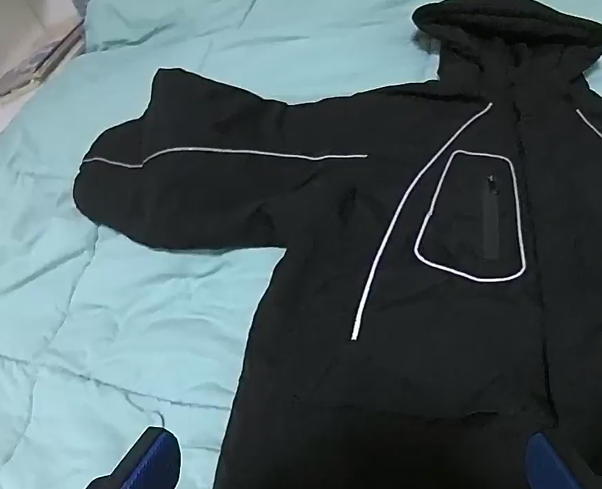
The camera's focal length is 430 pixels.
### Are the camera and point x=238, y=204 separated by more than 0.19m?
Yes

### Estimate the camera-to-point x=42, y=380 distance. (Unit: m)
0.444

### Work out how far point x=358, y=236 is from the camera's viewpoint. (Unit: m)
0.410

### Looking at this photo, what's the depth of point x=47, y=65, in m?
0.891

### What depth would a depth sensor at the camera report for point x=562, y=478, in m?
0.074

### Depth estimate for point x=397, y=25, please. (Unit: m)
0.641

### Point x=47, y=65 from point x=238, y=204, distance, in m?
0.855

